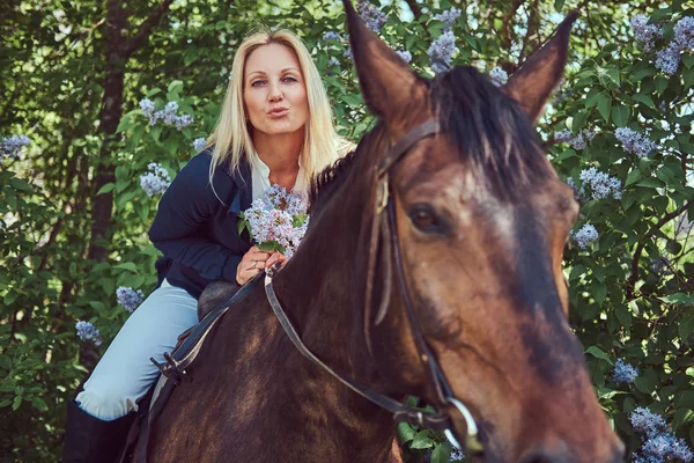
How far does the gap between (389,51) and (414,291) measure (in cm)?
54

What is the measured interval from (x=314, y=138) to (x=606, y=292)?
1594 millimetres

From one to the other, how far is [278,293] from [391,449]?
2.11ft

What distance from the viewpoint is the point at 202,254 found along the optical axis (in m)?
2.88

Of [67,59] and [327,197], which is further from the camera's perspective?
[67,59]

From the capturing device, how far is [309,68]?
3191mm

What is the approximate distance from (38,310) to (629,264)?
11.5 ft

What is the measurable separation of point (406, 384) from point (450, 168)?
46 centimetres

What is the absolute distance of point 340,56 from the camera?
4516mm

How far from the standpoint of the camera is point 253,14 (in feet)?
19.4

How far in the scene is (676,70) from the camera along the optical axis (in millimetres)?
3668

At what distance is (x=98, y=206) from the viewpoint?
671 centimetres

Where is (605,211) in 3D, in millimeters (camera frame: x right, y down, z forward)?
(1148, -90, 3707)

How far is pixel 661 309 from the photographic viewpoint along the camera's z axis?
4.06m

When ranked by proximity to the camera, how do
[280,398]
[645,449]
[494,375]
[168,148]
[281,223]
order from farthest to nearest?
[168,148]
[645,449]
[281,223]
[280,398]
[494,375]

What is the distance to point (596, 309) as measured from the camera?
396 centimetres

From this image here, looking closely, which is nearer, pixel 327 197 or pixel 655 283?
pixel 327 197

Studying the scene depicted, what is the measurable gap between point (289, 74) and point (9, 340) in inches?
113

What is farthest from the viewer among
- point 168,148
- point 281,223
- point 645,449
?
point 168,148

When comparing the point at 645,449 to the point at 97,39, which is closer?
the point at 645,449

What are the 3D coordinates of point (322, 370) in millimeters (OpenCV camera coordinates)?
(-59, 331, 1985)

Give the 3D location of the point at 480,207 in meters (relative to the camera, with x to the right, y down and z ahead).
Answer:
(0.24, -0.04, 1.53)

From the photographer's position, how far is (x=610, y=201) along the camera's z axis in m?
3.69
